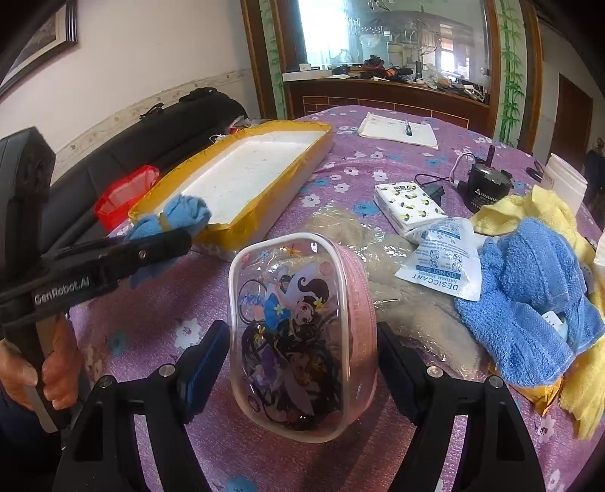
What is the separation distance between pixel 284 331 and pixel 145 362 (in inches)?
5.15

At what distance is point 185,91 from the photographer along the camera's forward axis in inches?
42.43

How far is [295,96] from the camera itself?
1.23 meters

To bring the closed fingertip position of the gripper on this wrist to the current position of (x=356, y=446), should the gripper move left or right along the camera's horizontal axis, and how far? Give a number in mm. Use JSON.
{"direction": "right", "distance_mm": 31}

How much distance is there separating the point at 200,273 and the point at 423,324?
0.19 meters

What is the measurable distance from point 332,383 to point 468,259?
125mm

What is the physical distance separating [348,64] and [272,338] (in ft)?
5.28

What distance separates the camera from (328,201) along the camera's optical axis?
0.858 ft

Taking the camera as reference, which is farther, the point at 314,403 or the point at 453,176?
the point at 453,176

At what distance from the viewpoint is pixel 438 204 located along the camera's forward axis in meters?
0.24

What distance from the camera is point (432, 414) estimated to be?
0.162ft

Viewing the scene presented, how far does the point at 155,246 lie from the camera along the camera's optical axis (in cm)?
12.3

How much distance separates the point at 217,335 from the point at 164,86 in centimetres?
160.1

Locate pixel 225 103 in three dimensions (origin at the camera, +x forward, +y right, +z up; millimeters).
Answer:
(1157, -460, 989)

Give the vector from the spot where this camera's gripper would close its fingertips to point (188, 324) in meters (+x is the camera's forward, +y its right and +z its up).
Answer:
(0.038, -0.089, -0.014)

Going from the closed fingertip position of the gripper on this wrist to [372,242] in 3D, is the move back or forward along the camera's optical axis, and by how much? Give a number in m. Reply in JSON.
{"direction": "forward", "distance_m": 0.059}

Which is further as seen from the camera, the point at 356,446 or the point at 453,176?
the point at 453,176

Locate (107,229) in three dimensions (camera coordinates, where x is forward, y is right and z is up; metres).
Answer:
(0.488, -0.543, 0.092)

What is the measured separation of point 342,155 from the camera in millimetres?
346

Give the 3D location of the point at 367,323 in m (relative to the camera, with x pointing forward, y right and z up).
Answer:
(0.093, 0.029, -0.026)

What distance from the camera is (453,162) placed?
32.0cm

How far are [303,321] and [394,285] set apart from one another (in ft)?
0.31

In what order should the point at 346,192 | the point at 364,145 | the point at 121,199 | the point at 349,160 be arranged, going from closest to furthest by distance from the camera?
the point at 346,192, the point at 349,160, the point at 364,145, the point at 121,199

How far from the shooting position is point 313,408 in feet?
0.28

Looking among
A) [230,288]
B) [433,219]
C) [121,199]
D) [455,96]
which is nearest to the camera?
[230,288]

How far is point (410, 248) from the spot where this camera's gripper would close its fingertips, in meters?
0.12

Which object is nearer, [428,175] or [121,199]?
[428,175]
